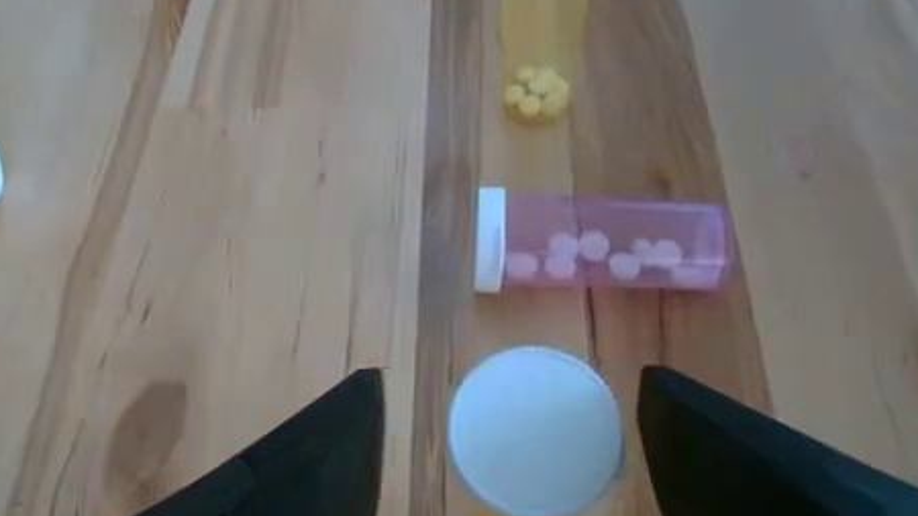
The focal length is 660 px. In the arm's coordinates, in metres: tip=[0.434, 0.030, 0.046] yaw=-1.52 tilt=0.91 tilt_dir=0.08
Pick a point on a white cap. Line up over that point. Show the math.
White cap: at (535, 425)
Spot straight below the gripper: (523, 392)
Error right in the image ≈ 0.002 m
Error up in the image ≈ -0.009 m
Image right, in the arm's axes = (cos(yaw), sin(yaw)) = (cos(-1.52), sin(-1.52)) = (0.051, -0.999)
Image up, in the arm's axes = (-sin(yaw), cos(yaw)) = (0.999, 0.051)
Move = error right * image right + error up * image up = 0.002 * (0.051, -0.999) + (-0.009) * (0.999, 0.051) = (-0.009, -0.002) m
New position = tip + move = (0.434, 0.030) + (-0.009, -0.002) = (0.425, 0.028) m
Distance to move = sqrt((-0.009)^2 + (-0.002)^2) = 0.009 m
Lined up already (within 0.02 m)? 0.009 < 0.02, so yes
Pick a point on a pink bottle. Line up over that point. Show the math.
Pink bottle: at (557, 239)
Spot straight below the gripper: (523, 392)
Error right in the image ≈ 0.014 m
Error up in the image ≈ 0.061 m
Image right, in the arm's axes = (cos(yaw), sin(yaw)) = (cos(-1.52), sin(-1.52)) = (0.051, -0.999)
Image up, in the arm's axes = (-sin(yaw), cos(yaw)) = (0.999, 0.051)
Move = error right * image right + error up * image up = 0.014 * (0.051, -0.999) + 0.061 * (0.999, 0.051) = (0.062, -0.011) m
New position = tip + move = (0.434, 0.030) + (0.062, -0.011) = (0.496, 0.019) m
Distance to move = sqrt(0.062^2 + (-0.011)^2) = 0.063 m
Lined up already (within 0.02 m)? 0.063 >= 0.02, so no
